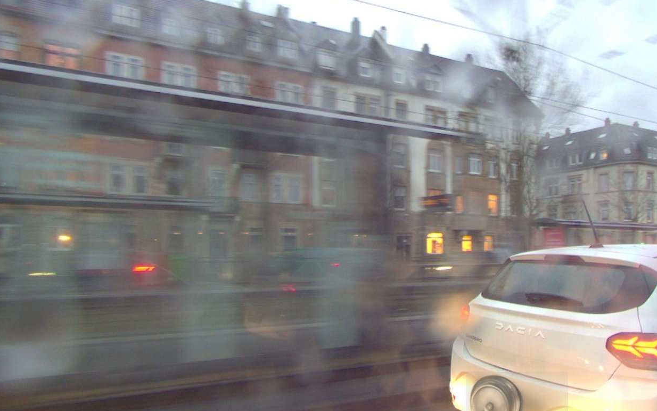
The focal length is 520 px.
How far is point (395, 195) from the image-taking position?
5.70 metres

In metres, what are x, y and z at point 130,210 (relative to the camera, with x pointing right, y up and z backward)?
(-1.66, -0.04, -4.53)

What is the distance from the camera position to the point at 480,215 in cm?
4765

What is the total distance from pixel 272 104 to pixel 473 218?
4446cm

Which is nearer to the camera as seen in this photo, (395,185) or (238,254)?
(238,254)

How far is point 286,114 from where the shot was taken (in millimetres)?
5099

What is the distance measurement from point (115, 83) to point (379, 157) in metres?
2.72

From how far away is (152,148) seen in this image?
4574 mm

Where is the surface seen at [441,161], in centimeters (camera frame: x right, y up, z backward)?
(1023, 383, -4728)

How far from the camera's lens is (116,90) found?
454 cm

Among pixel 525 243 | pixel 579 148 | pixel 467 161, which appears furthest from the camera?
pixel 579 148

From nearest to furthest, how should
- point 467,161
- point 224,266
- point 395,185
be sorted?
1. point 224,266
2. point 395,185
3. point 467,161

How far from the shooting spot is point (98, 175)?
113 ft

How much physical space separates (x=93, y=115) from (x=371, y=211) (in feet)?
10.3

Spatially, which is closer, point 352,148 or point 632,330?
point 632,330

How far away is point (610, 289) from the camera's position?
2.62 m

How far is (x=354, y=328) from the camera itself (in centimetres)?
591

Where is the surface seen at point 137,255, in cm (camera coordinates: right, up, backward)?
(-159, -40, -447)

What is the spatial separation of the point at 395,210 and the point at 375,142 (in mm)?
740

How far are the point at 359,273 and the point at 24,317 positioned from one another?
3.30 metres

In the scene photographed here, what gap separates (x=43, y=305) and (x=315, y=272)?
2406 mm

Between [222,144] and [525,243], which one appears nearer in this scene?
[222,144]

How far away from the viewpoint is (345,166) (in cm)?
630
